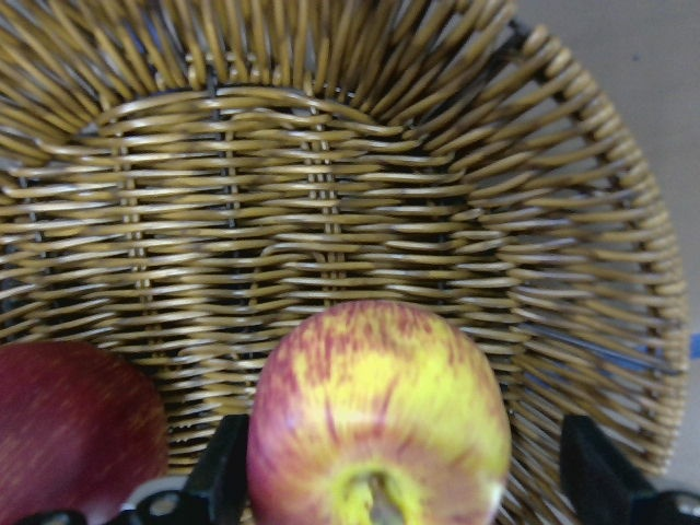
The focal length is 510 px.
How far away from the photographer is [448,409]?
11.3 centimetres

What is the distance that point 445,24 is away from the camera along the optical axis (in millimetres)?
120

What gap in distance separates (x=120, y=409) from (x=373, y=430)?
0.257ft

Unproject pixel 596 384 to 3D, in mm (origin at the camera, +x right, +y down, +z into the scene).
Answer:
(73, 38, 157)

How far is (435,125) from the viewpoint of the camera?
14.3 centimetres

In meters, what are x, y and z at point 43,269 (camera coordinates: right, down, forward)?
(-0.104, 0.003, 0.168)

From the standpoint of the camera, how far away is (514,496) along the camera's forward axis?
18.1 centimetres

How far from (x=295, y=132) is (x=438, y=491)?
10.5cm

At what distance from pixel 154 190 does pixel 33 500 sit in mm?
89

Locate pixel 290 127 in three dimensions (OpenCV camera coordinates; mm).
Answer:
(-21, -41, 154)

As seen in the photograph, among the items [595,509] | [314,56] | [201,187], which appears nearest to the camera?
[595,509]

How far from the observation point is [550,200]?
0.140 meters

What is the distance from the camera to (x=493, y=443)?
0.117m

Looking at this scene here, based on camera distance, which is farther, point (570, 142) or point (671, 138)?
point (671, 138)

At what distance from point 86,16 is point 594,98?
0.124 m

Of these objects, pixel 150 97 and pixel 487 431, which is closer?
pixel 487 431

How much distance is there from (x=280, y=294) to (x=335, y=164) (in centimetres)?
4.7

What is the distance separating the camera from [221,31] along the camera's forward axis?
137 millimetres

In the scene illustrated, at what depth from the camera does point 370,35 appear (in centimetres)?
12.9

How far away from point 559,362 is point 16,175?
0.180 metres

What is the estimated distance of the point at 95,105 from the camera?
0.150m

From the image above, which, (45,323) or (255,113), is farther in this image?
(45,323)

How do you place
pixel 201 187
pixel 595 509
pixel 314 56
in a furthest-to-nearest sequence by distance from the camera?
pixel 201 187 → pixel 314 56 → pixel 595 509
